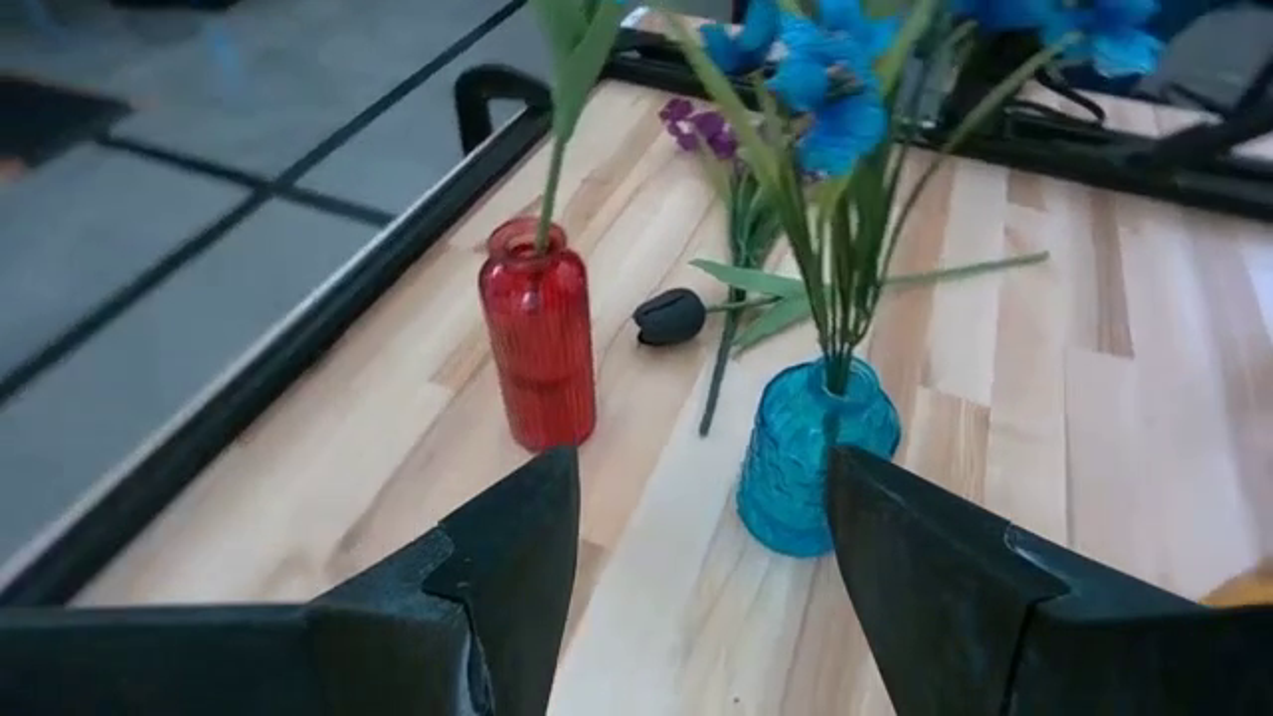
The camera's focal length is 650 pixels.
I need the width of the dark bud.
=> 0.045 meters
Please compare the dark bud and the red vase and say which is nearer to the camera.
=> The red vase
How far does the dark bud seen at (669, 315) sit from the red vase seen at (538, 333)?
=> 0.128 meters
